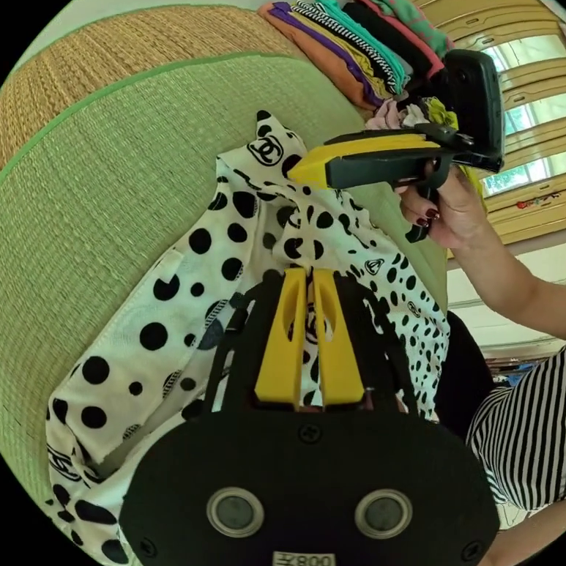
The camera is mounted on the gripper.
farther of the surface at (x=262, y=174) and the white polka dot shirt at (x=176, y=301):
surface at (x=262, y=174)
the surface at (x=415, y=359) depth from viewpoint (cm):
31.1
3D dist the surface at (x=315, y=94) to the white polka dot shirt at (x=176, y=301) (cm):
41.7
distant one of the surface at (x=315, y=94), the surface at (x=146, y=284):
surface at (x=315, y=94)
estimated depth of the surface at (x=159, y=254) (cm):
13.8
the surface at (x=386, y=282) depth (cm):
28.7
point-to-point distance the surface at (x=393, y=295)–the surface at (x=415, y=359) (cm):
13.8
the surface at (x=393, y=295) camera distance (cm):
29.7
